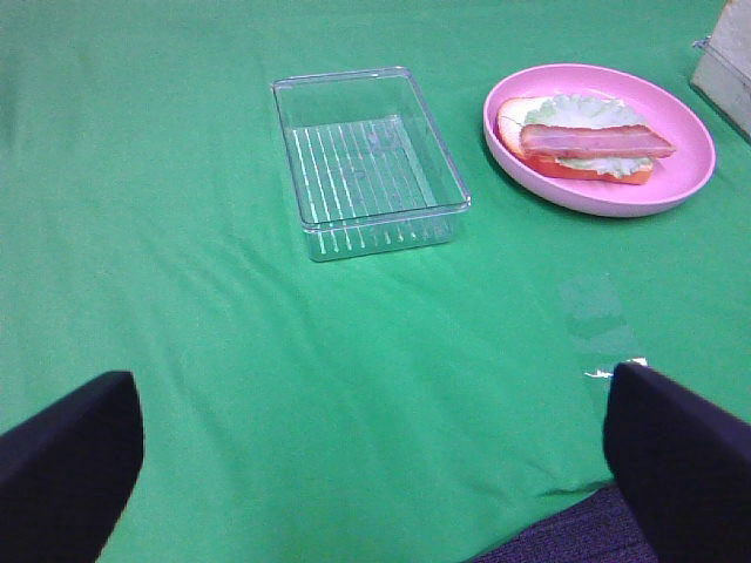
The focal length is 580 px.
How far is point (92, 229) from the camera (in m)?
0.478
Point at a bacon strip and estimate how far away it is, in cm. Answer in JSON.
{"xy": [629, 141], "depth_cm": 53.5}
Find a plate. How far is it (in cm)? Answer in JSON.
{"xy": [678, 176], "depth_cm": 53.5}
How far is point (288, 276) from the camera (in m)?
0.455
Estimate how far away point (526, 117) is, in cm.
56.0
